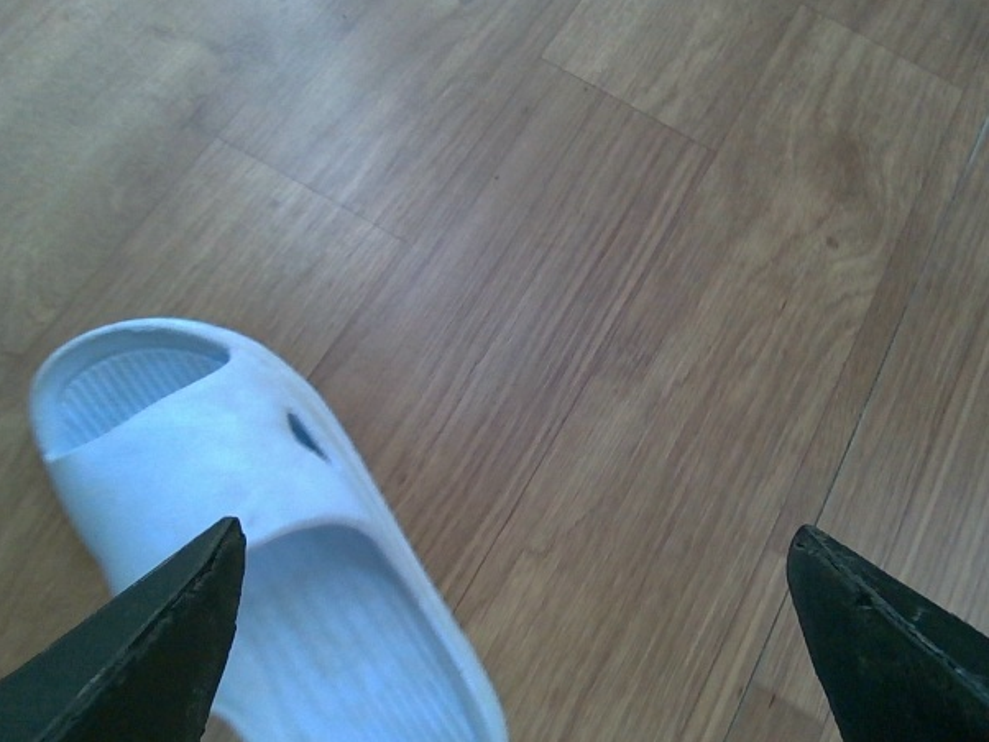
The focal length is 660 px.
Query: How far the fingers are from the pale blue slipper at column 202, row 470? Tell me briefly.
Result: Measured from the fingertips, the pale blue slipper at column 202, row 470 is 15.4 cm away.
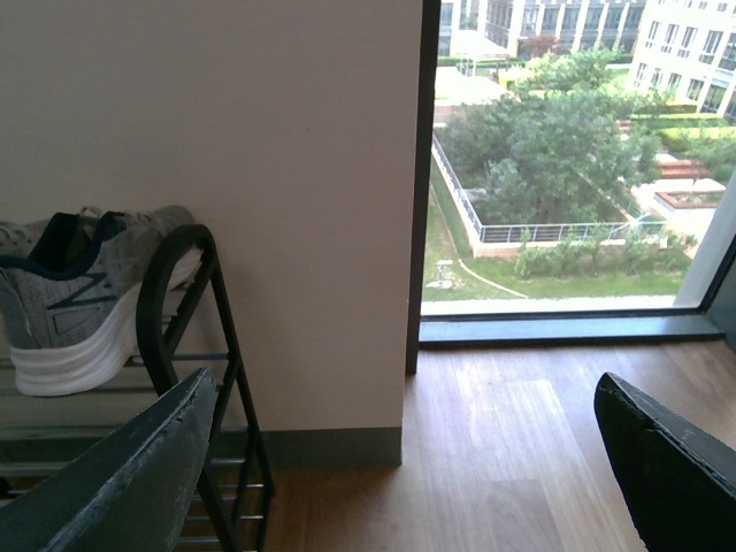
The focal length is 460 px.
Query: How far the fingers are from the end sneaker at column 82, row 299? Tell me briefly.
Result: Measured from the fingertips, the end sneaker at column 82, row 299 is 33.6 cm away.
